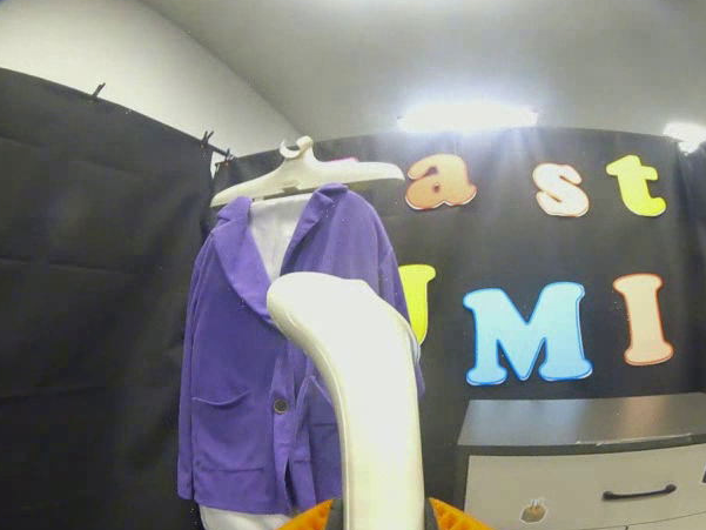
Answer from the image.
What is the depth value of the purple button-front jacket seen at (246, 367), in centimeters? I'd estimate 55.5 centimeters.
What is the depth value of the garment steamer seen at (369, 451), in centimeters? I'd estimate 11.7 centimeters.
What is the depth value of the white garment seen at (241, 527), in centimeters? I'd estimate 44.2 centimeters.
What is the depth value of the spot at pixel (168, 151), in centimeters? I'd estimate 130.6 centimeters.
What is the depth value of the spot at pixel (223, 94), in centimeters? I'd estimate 226.8 centimeters.
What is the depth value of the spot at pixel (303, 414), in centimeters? I'd estimate 48.4 centimeters.
